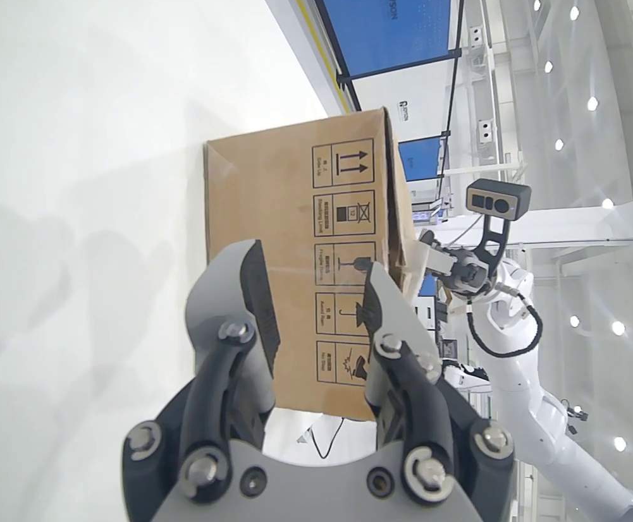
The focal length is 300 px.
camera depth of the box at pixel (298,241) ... 9.3 inches
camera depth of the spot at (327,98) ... 106.5 inches
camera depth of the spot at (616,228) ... 183.3 inches
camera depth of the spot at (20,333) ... 5.6 inches
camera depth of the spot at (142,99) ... 8.5 inches
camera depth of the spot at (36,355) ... 5.8 inches
